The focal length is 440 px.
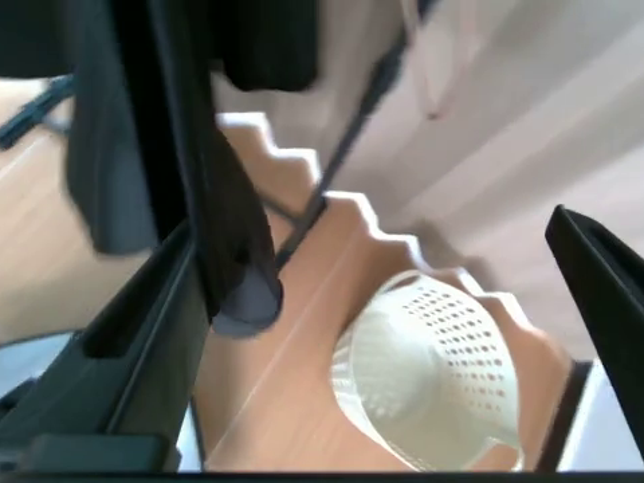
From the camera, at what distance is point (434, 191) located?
102.3cm

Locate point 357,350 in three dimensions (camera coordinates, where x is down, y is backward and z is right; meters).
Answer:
(0.283, -1.121, 0.095)

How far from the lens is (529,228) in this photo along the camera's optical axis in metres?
0.96

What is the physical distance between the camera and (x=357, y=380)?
3.619 ft

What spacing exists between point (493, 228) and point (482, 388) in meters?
0.38

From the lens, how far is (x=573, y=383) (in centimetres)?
117.3

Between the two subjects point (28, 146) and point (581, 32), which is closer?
point (581, 32)

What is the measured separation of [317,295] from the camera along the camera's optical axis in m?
1.15

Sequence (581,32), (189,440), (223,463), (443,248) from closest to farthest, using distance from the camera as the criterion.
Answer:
(581,32), (189,440), (223,463), (443,248)

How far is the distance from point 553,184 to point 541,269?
0.37 meters

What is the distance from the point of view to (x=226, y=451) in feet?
3.33

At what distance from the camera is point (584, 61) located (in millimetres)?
552

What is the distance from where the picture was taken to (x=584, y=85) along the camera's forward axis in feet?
1.90

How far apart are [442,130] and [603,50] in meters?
0.33

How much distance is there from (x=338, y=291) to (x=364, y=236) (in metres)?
0.18

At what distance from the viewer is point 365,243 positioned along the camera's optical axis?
1.23 meters

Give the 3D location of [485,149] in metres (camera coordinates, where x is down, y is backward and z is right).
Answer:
(-0.177, -0.806, 0.313)

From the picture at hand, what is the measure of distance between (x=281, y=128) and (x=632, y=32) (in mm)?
825

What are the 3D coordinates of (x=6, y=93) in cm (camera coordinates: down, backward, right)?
(-37.6, -115.6, -79.7)

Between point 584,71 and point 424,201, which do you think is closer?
point 584,71

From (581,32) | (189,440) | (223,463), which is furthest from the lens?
(223,463)

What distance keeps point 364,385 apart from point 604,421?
1.941 feet

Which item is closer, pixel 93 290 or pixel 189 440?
pixel 189 440
